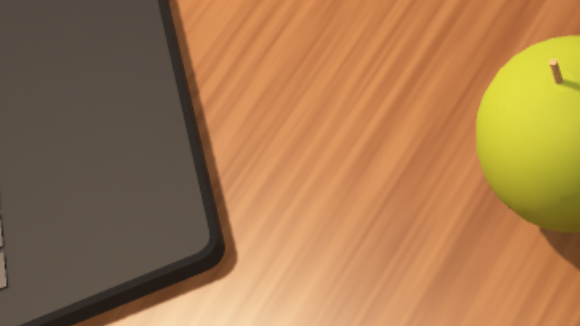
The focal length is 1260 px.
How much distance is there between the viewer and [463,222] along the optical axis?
1.454 feet

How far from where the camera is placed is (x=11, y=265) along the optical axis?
48.9cm

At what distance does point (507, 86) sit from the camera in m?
0.40

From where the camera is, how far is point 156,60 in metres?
0.52
